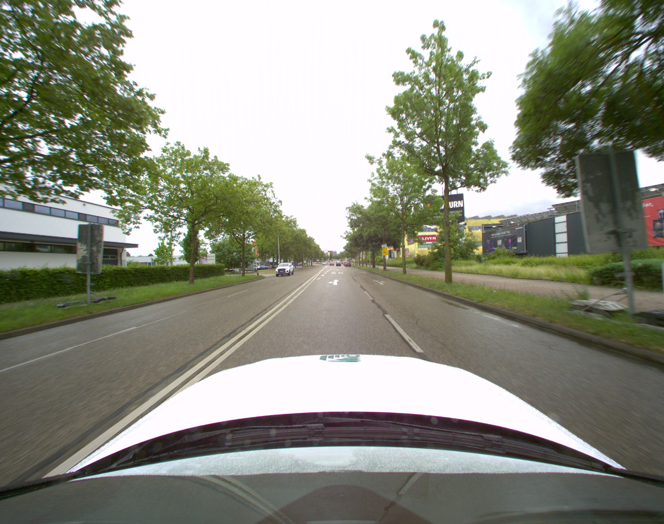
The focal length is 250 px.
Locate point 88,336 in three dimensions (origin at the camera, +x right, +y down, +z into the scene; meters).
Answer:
(-6.13, 1.84, 6.15)

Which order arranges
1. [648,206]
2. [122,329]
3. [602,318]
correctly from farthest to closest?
[648,206] > [122,329] > [602,318]

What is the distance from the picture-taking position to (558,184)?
6382mm

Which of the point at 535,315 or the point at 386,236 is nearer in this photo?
the point at 535,315

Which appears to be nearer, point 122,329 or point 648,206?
point 122,329

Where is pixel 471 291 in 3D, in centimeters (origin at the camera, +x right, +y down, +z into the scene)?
(528, 121, 970)

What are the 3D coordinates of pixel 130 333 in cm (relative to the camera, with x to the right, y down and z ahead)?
(-499, 174, 601)

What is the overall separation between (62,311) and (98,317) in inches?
41.7

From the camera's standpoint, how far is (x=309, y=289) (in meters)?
14.3

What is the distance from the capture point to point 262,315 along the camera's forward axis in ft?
24.0

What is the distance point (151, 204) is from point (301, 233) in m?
36.3

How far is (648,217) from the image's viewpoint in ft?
55.8

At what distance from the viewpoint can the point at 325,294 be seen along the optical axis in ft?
39.4

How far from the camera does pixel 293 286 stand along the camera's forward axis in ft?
54.0

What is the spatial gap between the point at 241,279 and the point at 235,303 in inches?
658

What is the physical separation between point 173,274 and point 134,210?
28.6ft

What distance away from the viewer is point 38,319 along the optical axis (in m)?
7.73

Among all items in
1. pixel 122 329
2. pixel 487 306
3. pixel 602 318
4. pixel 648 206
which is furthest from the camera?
pixel 648 206

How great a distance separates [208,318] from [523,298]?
9416 millimetres

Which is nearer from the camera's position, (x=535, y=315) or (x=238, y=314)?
(x=535, y=315)

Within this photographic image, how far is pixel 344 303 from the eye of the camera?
9.26 m

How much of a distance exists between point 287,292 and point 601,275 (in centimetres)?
1407

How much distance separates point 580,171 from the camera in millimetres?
5092
